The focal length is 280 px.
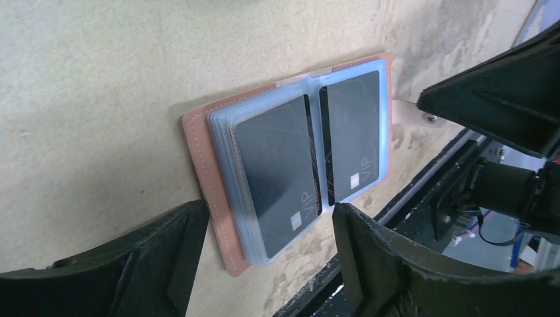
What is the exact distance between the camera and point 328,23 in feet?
0.576

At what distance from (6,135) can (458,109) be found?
24.0cm

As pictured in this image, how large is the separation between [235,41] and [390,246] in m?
0.116

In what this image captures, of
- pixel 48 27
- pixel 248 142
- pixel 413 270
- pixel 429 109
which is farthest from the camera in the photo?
pixel 429 109

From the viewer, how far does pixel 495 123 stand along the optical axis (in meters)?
0.185

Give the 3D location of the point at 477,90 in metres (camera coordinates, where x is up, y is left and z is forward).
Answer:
(0.047, -0.127, 0.185)

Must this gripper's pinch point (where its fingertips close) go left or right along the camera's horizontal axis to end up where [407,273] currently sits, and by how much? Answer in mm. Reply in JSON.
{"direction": "right", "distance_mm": 36}

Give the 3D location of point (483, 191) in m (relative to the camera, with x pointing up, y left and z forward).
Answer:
(-0.038, -0.249, 0.352)

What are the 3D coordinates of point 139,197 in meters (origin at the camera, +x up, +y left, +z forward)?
(-0.017, 0.067, 0.131)

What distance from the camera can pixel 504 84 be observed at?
0.573ft

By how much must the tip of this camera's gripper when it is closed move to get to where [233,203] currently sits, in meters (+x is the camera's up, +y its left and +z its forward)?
(0.002, 0.019, 0.003)

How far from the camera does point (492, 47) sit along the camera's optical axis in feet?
1.138

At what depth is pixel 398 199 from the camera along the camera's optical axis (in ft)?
0.965

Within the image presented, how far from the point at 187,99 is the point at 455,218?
380 mm

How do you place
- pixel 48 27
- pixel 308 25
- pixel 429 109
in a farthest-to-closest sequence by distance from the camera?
pixel 429 109
pixel 308 25
pixel 48 27

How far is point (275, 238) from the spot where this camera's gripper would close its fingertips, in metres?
0.028

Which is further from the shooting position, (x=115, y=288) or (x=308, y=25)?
(x=308, y=25)

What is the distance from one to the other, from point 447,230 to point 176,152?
1.222 feet

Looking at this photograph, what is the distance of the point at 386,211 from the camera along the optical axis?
283mm

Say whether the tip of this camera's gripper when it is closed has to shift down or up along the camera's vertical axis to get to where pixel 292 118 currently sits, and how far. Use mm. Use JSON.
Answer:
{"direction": "up", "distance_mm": 47}

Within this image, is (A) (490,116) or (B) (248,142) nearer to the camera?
(B) (248,142)

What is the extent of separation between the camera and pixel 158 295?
3.64 inches

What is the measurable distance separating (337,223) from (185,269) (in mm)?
73

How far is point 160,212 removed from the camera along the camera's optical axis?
0.139 metres

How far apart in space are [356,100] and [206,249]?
0.131 metres

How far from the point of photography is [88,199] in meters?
0.118

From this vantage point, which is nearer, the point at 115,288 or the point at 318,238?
the point at 115,288
